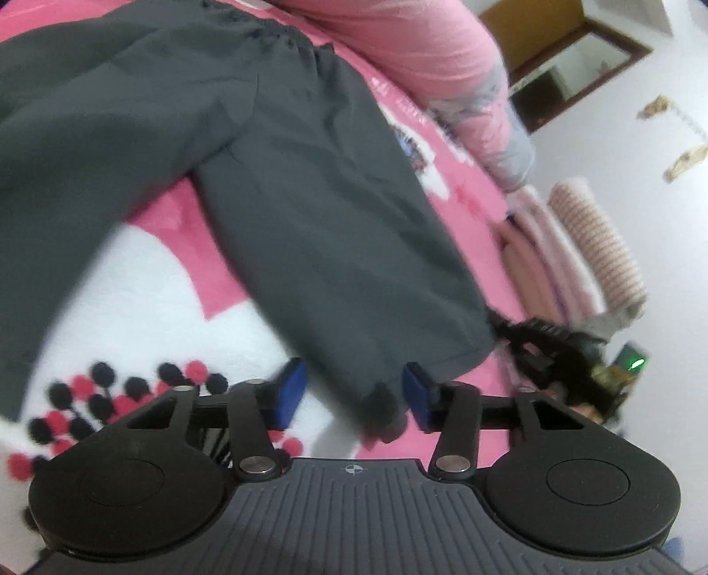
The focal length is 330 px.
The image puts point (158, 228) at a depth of 5.5 inches.
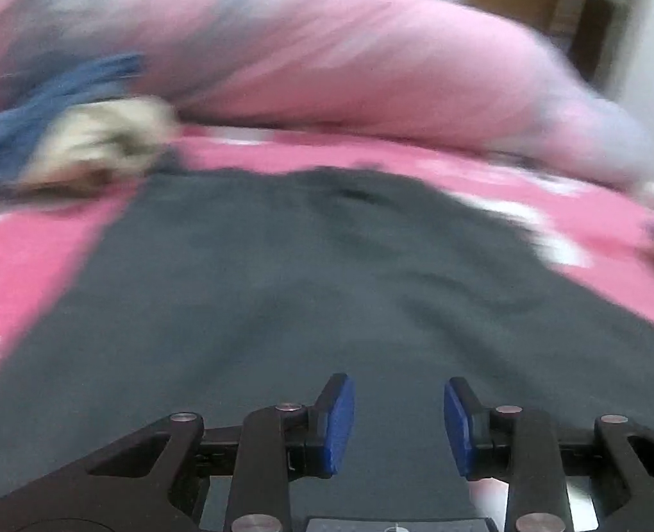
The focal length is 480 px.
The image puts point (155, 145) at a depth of 20.3 inches.
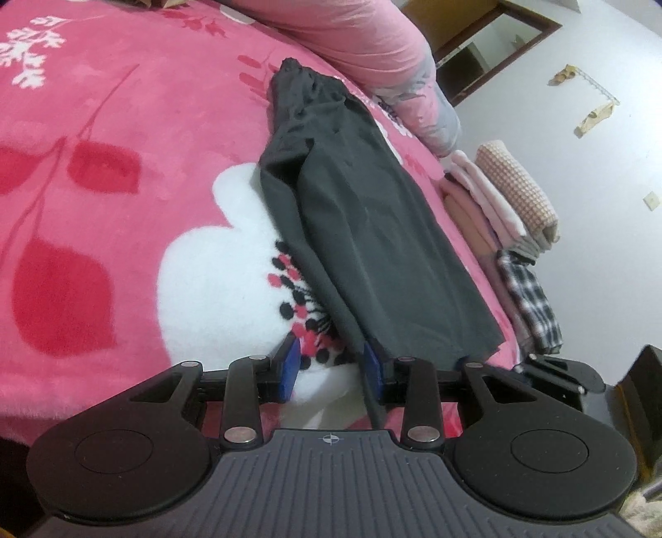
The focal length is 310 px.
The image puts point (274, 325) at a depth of 6.2 inches.
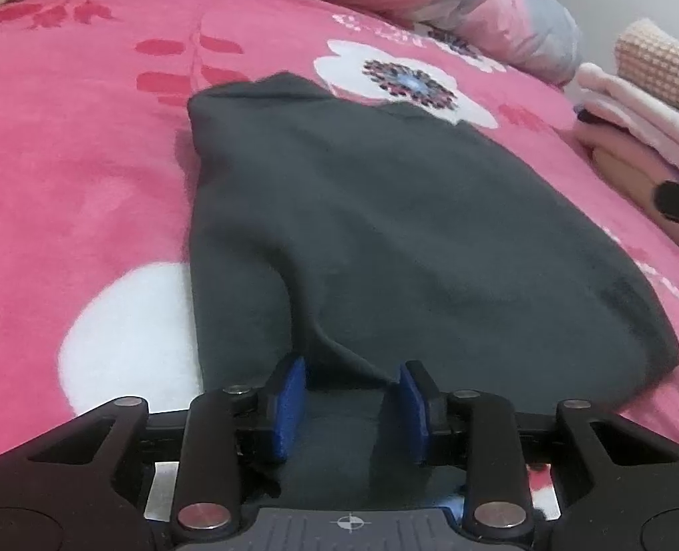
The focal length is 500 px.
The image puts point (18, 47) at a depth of 11.6 inches.
